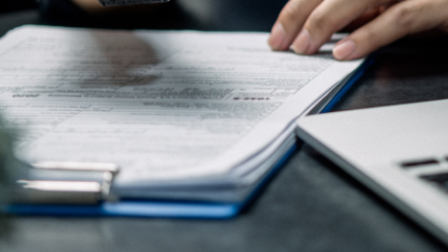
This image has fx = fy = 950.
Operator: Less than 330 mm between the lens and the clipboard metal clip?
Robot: No
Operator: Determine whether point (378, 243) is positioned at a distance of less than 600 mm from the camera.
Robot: Yes
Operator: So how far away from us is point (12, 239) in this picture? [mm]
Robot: 479
